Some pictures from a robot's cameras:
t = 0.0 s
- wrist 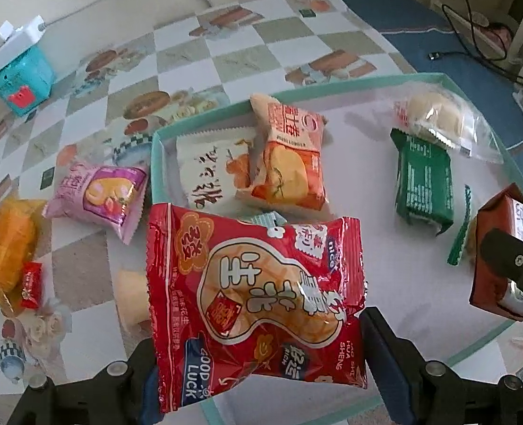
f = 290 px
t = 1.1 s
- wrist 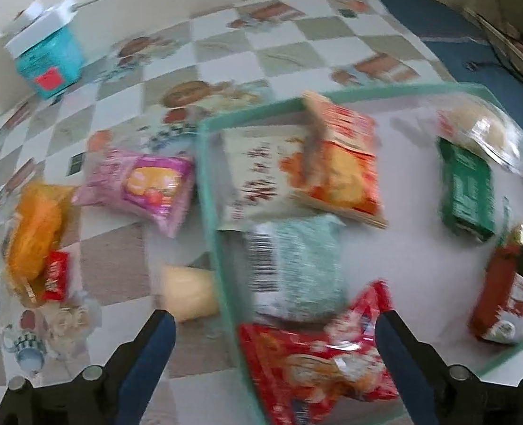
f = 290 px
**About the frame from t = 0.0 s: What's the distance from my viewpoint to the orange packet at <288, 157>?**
About 186mm.

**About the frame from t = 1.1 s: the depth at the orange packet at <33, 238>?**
About 192mm.

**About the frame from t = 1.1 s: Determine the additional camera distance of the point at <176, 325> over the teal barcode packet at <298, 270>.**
About 25mm.

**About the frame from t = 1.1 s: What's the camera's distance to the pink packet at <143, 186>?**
About 193mm.

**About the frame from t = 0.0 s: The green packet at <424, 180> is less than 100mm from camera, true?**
No.

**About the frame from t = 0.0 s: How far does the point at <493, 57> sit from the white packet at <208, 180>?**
About 492mm.

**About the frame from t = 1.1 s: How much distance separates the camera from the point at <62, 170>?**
About 261mm.

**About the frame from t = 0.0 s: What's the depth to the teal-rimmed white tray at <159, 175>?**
About 212mm.

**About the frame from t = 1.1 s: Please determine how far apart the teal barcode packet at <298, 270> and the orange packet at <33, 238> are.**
About 219mm.

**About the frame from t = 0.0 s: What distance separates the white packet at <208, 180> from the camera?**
About 206mm.

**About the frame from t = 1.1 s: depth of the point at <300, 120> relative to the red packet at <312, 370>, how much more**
About 102mm.

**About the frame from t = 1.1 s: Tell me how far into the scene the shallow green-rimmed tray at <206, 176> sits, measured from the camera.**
About 203mm.

